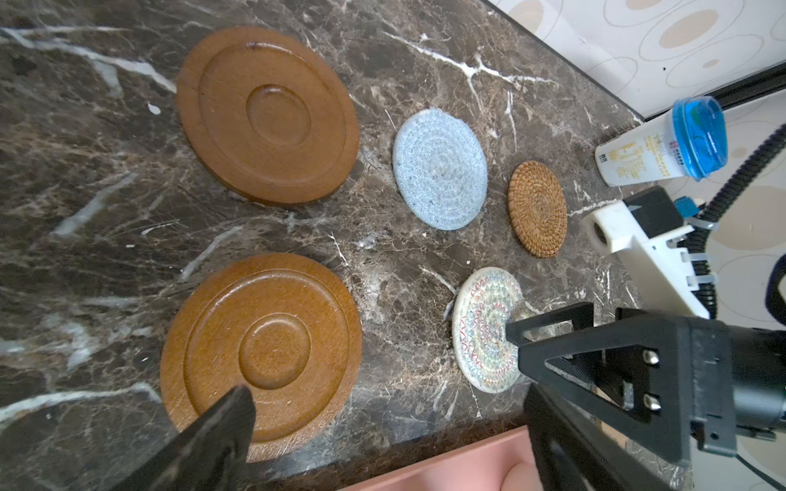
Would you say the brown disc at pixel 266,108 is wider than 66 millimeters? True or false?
True.
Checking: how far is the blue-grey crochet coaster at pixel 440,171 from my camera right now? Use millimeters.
About 246 millimeters.
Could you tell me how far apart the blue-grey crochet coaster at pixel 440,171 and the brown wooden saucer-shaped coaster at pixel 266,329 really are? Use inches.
About 7.1 inches.
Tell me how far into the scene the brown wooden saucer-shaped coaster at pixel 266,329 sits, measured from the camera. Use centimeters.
About 16.5 centimeters.
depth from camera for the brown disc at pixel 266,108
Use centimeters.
About 17.9 centimeters.
